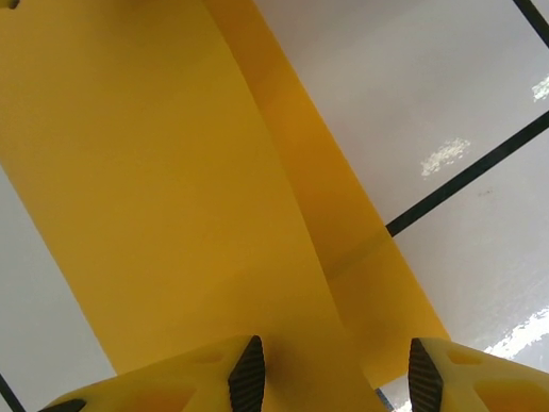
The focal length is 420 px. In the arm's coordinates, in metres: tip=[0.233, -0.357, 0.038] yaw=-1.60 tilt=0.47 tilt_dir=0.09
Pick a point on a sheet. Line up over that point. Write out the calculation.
Sheet: at (152, 181)
Going straight down, the gripper lands at: (340, 328)
Error right in the picture ≈ -0.058 m
Error up in the picture ≈ 0.041 m
Picture right, in the arm's axes = (cos(yaw), sin(yaw)) = (cos(-1.60), sin(-1.60)) = (-0.029, -1.000)
Picture up, in the arm's axes = (-sin(yaw), cos(yaw)) = (1.000, -0.029)
Move = error right × picture right + error up × picture up = -0.058 × (-0.029, -1.000) + 0.041 × (1.000, -0.029) = (0.043, 0.057) m
Target = tip + move = (0.233, -0.357) + (0.043, 0.057) = (0.276, -0.300) m
Distance to move = √(0.043² + 0.057²) = 0.071 m
Lined up to begin with (within 0.02 m)? 0.071 ≥ 0.02, so no
